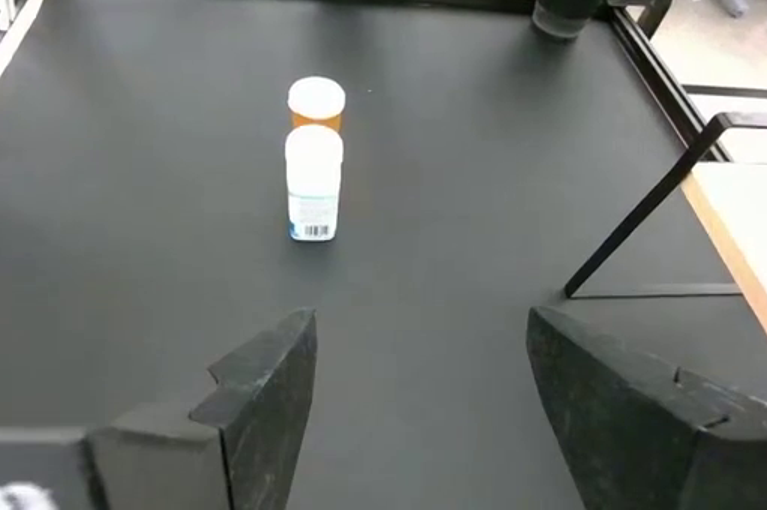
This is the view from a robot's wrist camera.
- fingertip plane to the white cap seen at <317, 95>: 0.32m
- distance from fingertips to the white bottle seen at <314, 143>: 0.25m
- lateral correction for the white cap seen at <317, 95>: Left 0.06m
